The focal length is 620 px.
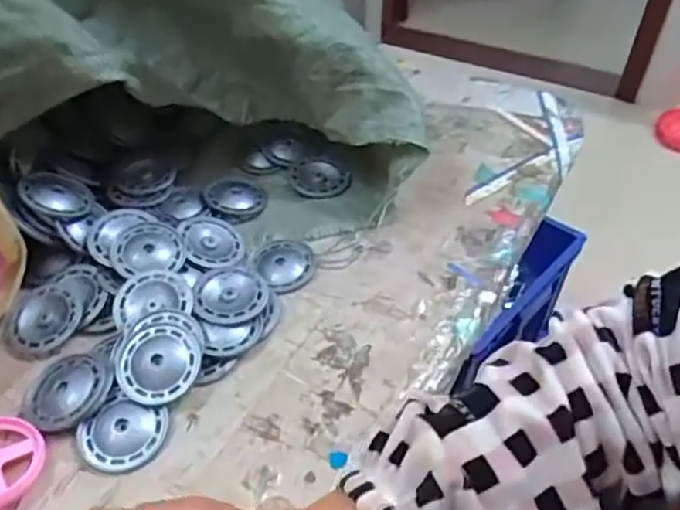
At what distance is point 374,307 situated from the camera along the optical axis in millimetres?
481

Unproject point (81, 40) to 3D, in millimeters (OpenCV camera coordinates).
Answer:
(-205, -170, 482)

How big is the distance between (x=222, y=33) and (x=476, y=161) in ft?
0.888

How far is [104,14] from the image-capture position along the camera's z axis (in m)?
0.540

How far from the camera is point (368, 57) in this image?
525mm

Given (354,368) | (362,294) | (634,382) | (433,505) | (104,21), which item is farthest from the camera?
(104,21)

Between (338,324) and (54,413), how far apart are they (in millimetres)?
207

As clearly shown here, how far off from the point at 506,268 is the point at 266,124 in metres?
0.279

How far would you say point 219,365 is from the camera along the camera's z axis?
44.0 cm

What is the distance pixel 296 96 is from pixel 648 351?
0.375 m

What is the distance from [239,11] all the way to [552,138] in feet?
1.135

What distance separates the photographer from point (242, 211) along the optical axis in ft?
1.832

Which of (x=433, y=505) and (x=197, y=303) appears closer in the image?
(x=433, y=505)

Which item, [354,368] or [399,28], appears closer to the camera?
[354,368]

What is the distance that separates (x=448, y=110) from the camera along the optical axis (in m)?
0.706

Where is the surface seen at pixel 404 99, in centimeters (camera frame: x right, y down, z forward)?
(5.5, -13.3, 52.8)

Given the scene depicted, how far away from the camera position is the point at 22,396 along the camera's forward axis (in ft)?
1.417

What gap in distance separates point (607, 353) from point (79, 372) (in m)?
0.339

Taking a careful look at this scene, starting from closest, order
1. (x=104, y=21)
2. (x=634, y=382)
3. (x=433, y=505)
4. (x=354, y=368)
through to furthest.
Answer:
(x=433, y=505)
(x=634, y=382)
(x=354, y=368)
(x=104, y=21)

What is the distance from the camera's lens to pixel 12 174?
1.783 ft

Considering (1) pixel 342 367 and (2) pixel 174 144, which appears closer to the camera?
(1) pixel 342 367

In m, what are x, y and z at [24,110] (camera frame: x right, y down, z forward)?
(-0.250, -0.114, 0.478)

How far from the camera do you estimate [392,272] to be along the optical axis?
50.8 cm
